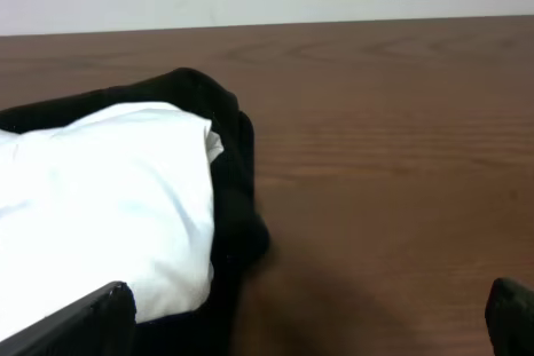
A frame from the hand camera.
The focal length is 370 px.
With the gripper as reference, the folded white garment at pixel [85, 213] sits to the left.
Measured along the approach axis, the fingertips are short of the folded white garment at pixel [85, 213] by 7.3 centimeters.
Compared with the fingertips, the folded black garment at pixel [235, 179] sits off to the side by 4.3 centimeters to the left.
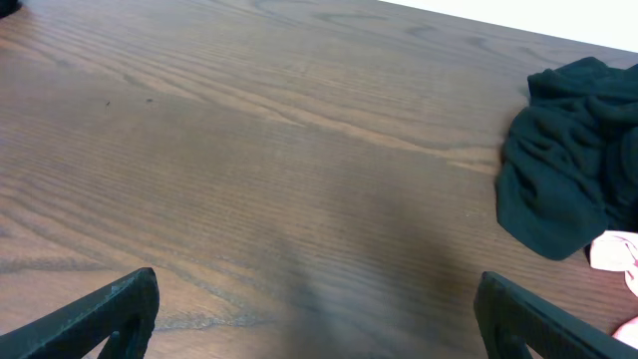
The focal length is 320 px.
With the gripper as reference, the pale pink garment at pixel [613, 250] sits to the right.
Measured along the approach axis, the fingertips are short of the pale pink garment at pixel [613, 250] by 12.5 centimeters.
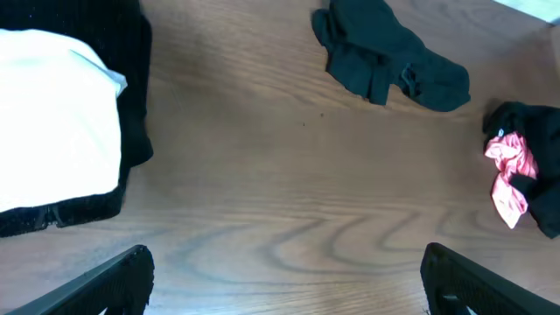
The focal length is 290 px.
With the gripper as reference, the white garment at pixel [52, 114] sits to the left.
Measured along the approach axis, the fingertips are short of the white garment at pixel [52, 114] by 14.9 centimeters.
